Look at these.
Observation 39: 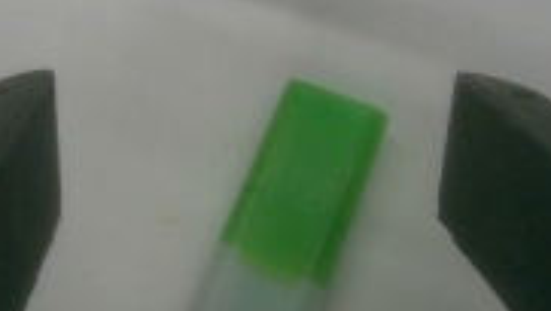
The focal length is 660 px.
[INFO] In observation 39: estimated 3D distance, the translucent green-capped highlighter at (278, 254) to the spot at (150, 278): 33 millimeters
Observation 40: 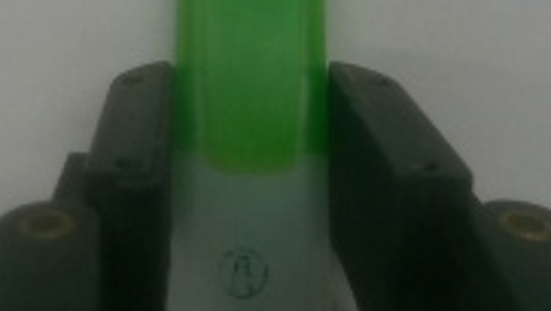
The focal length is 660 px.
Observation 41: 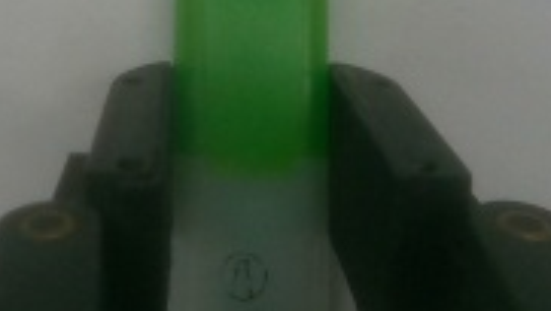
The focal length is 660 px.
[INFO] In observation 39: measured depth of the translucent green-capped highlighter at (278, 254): 138 millimeters
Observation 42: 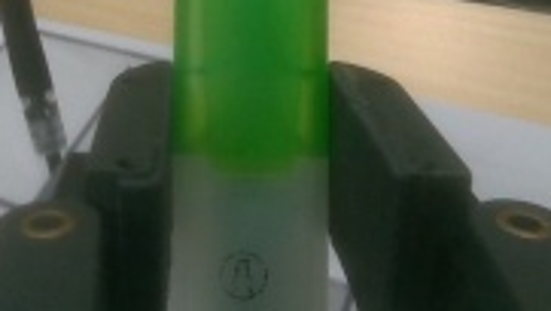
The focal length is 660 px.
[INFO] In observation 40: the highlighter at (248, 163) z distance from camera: 81 millimeters
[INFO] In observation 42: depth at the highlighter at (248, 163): 81 millimeters
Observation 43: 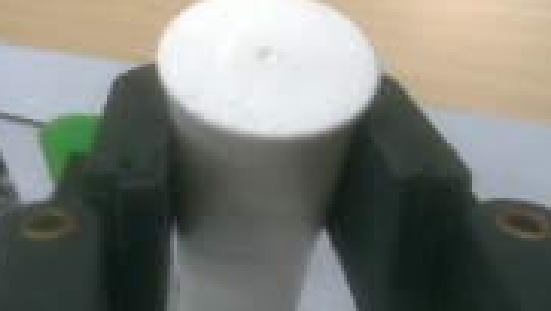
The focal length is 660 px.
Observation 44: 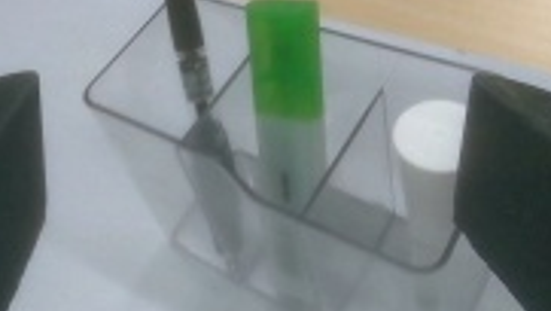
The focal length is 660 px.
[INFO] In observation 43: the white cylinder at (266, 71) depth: 84 millimeters
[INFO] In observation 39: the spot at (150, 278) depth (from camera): 152 millimeters
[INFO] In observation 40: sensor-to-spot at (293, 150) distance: 82 millimeters
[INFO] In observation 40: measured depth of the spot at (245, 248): 81 millimeters
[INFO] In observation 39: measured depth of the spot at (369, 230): 153 millimeters
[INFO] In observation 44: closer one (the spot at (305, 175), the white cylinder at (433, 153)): the white cylinder at (433, 153)
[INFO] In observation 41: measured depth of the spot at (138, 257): 68 millimeters
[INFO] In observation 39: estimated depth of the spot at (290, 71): 162 millimeters
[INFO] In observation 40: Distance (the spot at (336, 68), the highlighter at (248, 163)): 18 millimeters
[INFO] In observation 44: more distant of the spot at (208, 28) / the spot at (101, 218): the spot at (101, 218)
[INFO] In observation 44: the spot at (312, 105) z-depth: 227 millimeters
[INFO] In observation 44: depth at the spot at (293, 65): 221 millimeters
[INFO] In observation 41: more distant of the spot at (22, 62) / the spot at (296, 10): the spot at (22, 62)
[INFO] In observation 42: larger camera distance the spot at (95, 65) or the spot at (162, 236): the spot at (95, 65)
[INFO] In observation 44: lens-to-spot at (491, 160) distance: 99 millimeters
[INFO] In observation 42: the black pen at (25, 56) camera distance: 202 millimeters
